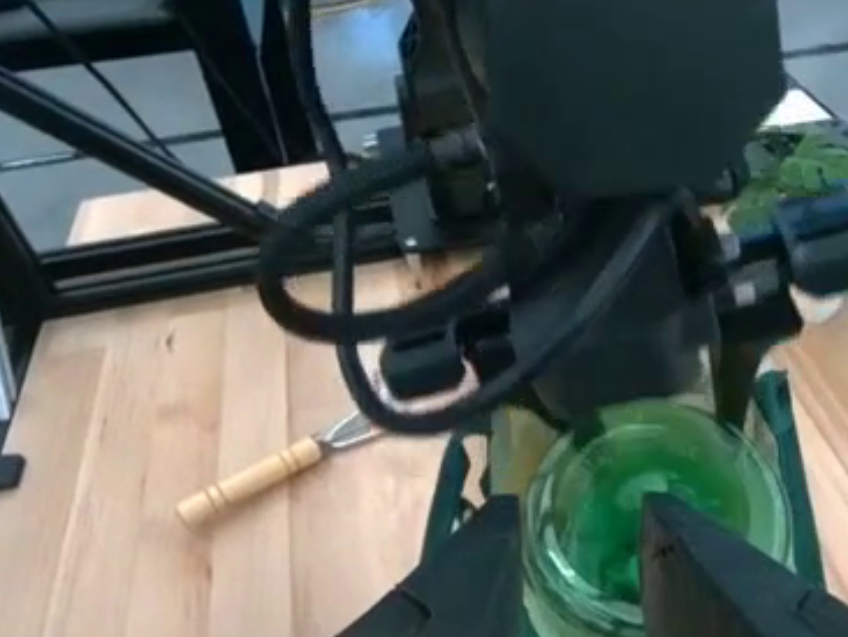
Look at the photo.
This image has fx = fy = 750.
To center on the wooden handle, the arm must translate left.
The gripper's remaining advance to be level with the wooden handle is 0.30 m.
